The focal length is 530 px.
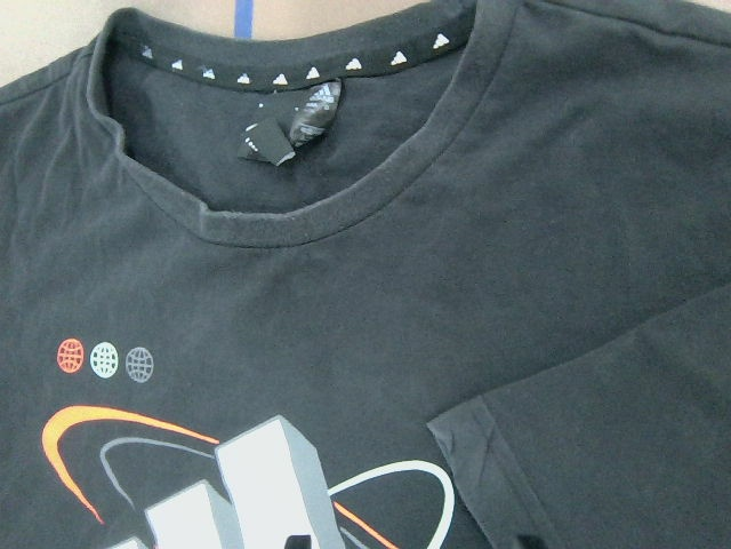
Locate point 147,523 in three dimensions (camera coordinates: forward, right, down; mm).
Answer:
(255, -106, 121)

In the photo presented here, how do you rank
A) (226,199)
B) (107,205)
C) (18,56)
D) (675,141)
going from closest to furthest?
1. (675,141)
2. (226,199)
3. (107,205)
4. (18,56)

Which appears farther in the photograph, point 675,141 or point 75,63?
point 75,63

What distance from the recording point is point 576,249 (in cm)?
19.8

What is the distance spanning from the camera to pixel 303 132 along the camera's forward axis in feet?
0.758

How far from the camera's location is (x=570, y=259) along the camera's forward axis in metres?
0.199

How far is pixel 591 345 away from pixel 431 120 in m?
0.109

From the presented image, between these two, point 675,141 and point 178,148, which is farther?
point 178,148

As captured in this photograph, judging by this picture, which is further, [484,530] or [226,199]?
[226,199]

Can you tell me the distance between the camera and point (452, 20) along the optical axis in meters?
0.218

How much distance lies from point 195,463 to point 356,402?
3.44 inches

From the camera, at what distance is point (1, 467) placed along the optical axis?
0.936ft

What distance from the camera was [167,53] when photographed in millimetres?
264

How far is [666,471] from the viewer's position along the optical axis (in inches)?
7.15

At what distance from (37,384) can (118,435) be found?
2.22 inches

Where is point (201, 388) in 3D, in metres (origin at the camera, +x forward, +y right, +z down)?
(0.248, -0.078, 0.054)

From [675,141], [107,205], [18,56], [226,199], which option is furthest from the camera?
[18,56]

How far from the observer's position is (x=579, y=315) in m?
0.197

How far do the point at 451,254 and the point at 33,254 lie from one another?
0.743 ft

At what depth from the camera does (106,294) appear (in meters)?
0.269

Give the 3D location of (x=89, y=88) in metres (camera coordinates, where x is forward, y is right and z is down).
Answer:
(0.261, -0.137, -0.091)

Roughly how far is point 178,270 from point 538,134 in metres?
0.173

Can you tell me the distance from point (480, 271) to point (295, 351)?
0.287 ft
